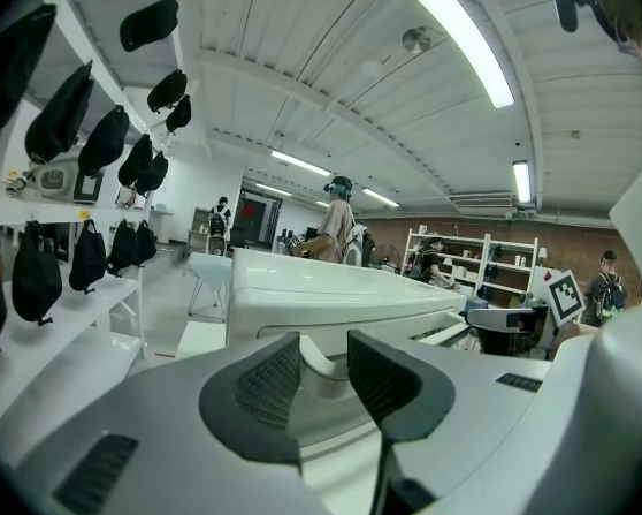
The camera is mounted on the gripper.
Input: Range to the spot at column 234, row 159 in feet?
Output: approximately 12.4 feet
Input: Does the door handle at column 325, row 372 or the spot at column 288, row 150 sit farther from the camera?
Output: the spot at column 288, row 150
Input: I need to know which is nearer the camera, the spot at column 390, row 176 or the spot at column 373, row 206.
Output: the spot at column 390, row 176
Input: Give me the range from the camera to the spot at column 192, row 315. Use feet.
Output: approximately 5.7 feet
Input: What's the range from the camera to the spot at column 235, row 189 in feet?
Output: approximately 13.1 feet
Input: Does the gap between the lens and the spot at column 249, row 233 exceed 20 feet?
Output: nope
